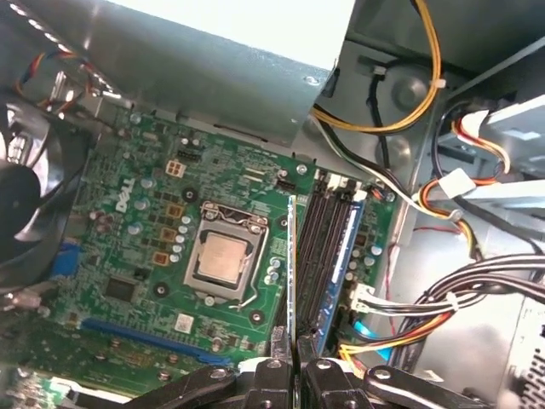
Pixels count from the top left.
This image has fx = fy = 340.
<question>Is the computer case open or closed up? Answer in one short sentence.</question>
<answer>The computer case is open, with its insides exposed.</answer>
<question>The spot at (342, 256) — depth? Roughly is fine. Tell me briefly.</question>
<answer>Roughly 24 cm from the viewpoint.</answer>
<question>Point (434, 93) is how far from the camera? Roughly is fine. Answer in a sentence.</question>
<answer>It's 21 cm away.</answer>
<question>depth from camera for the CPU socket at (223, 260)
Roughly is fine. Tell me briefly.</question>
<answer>25 cm or so.</answer>
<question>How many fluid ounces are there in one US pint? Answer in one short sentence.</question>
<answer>One US pint holds 16 US fluid ounces.</answer>
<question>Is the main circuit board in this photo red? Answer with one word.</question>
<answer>No</answer>
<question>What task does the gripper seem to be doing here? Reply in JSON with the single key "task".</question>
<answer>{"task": "installing or removing a memory module in a desktop computer"}</answer>
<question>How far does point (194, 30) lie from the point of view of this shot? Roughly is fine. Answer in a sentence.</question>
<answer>Its depth is about 12 cm.</answer>
